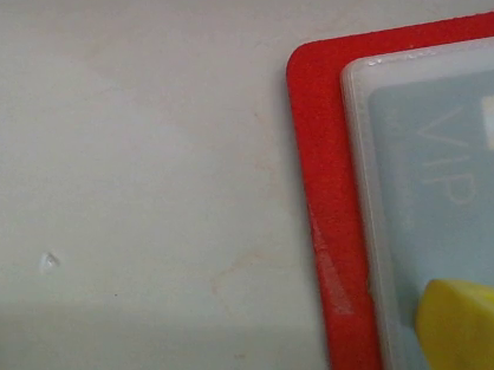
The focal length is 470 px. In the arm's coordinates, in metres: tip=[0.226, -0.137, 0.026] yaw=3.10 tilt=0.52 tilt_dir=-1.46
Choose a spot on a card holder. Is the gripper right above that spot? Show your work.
Card holder: pixel (326, 205)
Where the gripper would land: (192, 285)
Offset right in the image ≈ 0.031 m
Offset up in the image ≈ 0.019 m
Image right, in the arm's axes = (cos(yaw), sin(yaw)) = (cos(3.10), sin(3.10)) = (-0.999, 0.042)
Image up, in the arm's axes = (-sin(yaw), cos(yaw)) = (-0.042, -0.999)
Move = offset right * image right + offset up * image up = 0.031 * (-0.999, 0.042) + 0.019 * (-0.042, -0.999) = (-0.032, -0.018) m
Target = tip + move = (0.226, -0.137) + (-0.032, -0.018) = (0.194, -0.155) m
Distance to move = sqrt((-0.032)^2 + (-0.018)^2) = 0.037 m
Lined up (within 0.02 m)? 0.037 >= 0.02, so no
